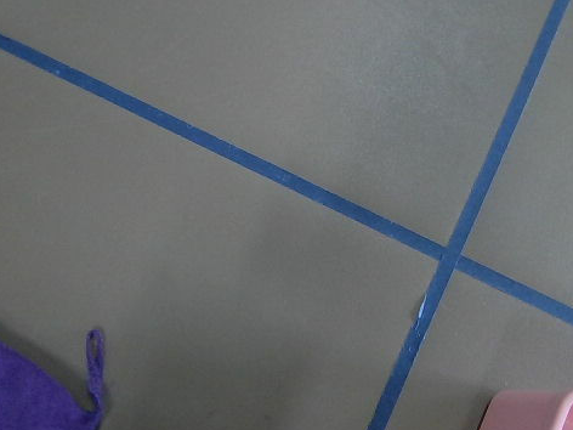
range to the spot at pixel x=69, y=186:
14.5in
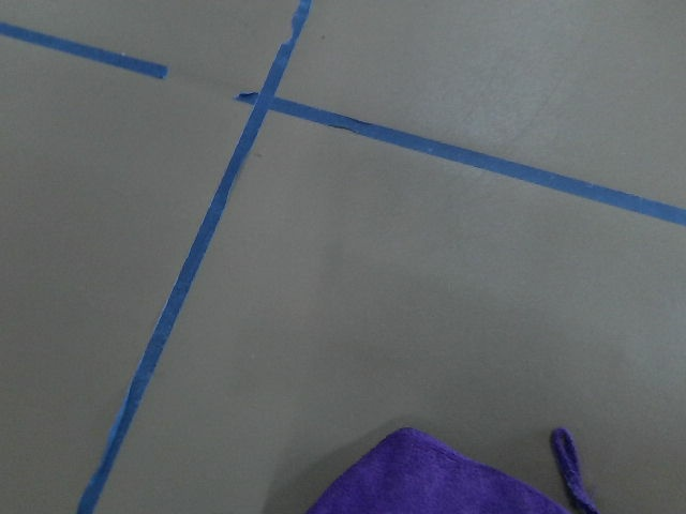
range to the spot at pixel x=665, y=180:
11.7in
